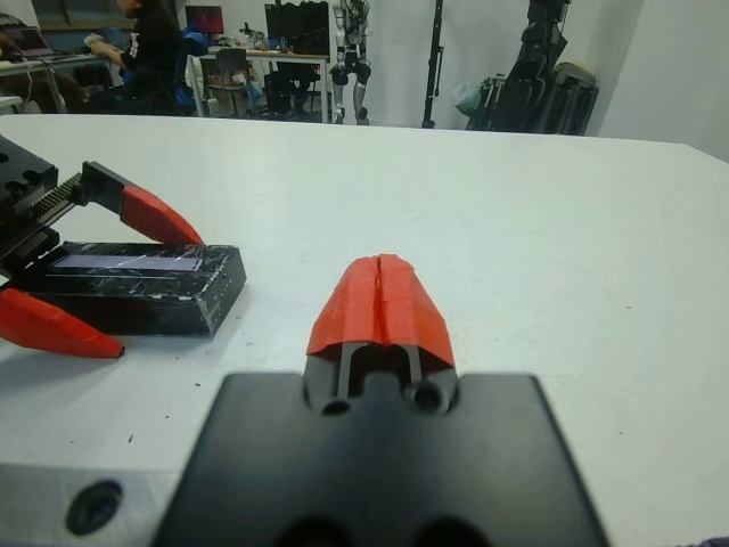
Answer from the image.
What is the Euclidean distance between the surface at (518, 136) and the surface at (592, 154), in m? Around 0.12 m, point to point.
please estimate depth for the surface at (305, 68)
Answer in m. That's 3.01 m.
What is the range offset of the surface at (287, 82) behind the surface at (95, 456), in m? Looks like 2.98 m.
The surface at (518, 136) — depth, in m? The depth is 0.58 m.
